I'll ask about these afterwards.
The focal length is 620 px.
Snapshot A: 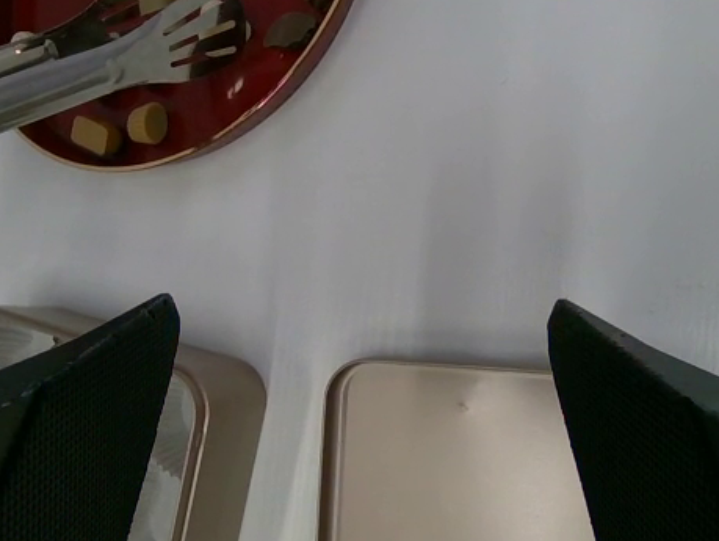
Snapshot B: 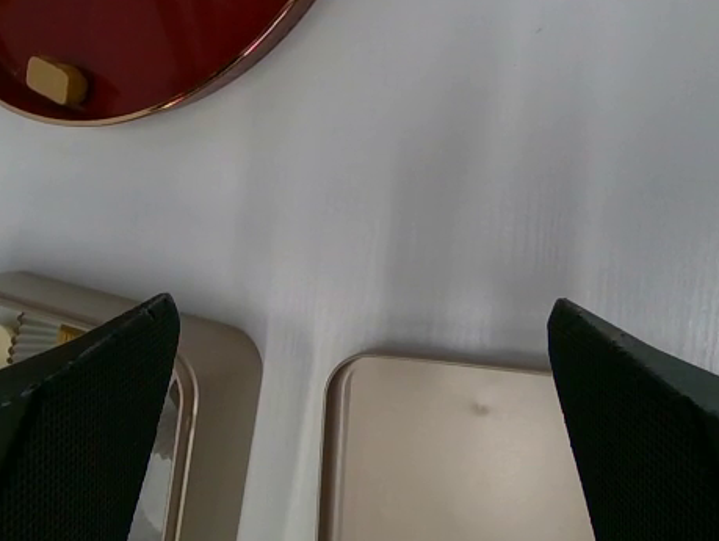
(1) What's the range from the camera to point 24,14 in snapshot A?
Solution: ~0.435 m
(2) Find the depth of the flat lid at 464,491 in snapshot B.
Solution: ~0.269 m
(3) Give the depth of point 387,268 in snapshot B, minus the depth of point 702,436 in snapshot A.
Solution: 0.201 m
